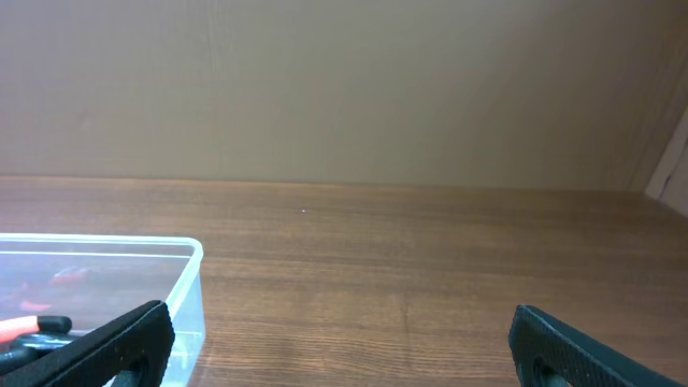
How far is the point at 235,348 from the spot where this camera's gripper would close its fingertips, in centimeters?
25.6

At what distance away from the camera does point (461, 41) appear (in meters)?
0.53

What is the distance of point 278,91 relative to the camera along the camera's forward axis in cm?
56.8

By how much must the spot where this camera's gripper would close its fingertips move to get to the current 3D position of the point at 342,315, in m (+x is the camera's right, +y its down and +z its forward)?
(0.002, 0.089, 0.254)

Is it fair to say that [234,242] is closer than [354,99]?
Yes

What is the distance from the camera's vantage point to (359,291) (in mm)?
381

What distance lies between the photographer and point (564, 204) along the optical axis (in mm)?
580

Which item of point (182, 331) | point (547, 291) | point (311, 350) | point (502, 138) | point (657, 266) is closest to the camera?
point (182, 331)

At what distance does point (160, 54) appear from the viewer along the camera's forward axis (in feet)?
1.79

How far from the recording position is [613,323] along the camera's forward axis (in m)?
0.35

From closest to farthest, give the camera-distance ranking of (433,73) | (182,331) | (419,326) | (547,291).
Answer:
(182,331) < (419,326) < (547,291) < (433,73)

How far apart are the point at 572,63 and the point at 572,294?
363 millimetres

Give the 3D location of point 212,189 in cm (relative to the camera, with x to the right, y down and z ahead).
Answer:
(-22.3, -0.5, 60.4)

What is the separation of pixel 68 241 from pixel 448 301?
1.178 ft

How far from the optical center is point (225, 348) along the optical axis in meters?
0.31

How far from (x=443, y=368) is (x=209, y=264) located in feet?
0.92

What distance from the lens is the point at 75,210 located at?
0.53 m

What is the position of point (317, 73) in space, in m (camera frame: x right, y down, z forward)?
(-0.037, -0.188, 0.553)

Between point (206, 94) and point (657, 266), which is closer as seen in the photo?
point (657, 266)

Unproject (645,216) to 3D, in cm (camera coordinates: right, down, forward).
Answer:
(48.7, 3.9, 55.2)

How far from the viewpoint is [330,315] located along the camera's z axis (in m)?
0.35

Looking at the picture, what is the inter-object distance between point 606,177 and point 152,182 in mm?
819

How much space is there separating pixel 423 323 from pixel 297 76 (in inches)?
16.06

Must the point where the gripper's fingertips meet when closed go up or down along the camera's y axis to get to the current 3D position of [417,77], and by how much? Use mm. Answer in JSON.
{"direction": "up", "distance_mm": 217}

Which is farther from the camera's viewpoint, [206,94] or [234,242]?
[206,94]

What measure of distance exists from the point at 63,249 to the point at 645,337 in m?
0.53

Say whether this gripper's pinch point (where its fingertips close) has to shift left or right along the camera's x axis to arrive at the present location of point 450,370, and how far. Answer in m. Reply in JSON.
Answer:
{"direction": "right", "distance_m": 0.094}
